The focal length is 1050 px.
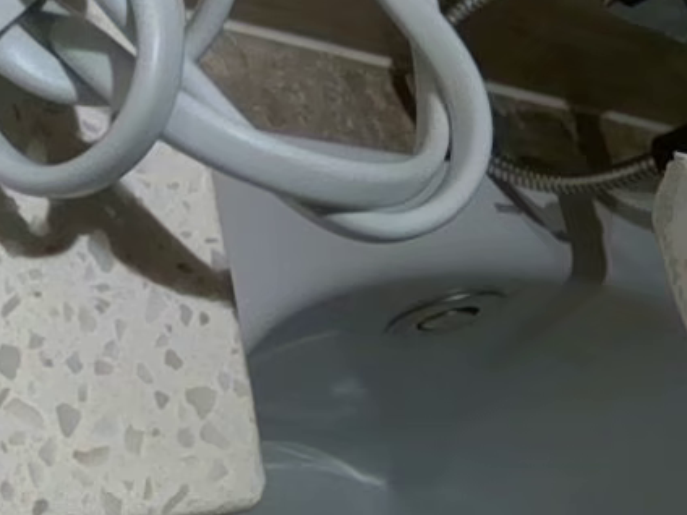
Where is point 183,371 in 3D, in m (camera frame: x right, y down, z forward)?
(-0.024, 0.017, 0.156)

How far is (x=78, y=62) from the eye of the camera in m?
0.129

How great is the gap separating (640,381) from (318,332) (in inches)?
12.33

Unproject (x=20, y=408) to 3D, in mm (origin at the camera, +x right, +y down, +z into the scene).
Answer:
(-43, 20, 135)

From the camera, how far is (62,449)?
138mm

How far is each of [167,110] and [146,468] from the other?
5.6cm

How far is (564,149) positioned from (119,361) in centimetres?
63.1

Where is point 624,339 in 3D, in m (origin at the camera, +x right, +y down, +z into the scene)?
(0.193, 0.057, 0.765)

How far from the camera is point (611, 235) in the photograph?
70.6 centimetres

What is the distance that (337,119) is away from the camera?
23.64 inches

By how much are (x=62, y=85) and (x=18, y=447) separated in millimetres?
48

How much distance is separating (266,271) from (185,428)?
0.332 meters

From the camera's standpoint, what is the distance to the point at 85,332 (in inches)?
5.73

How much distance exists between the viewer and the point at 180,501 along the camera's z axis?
0.490ft

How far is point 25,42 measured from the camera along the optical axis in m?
0.126

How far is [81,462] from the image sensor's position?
0.139 m

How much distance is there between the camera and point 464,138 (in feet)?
0.490

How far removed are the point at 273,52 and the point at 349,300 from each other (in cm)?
14.4
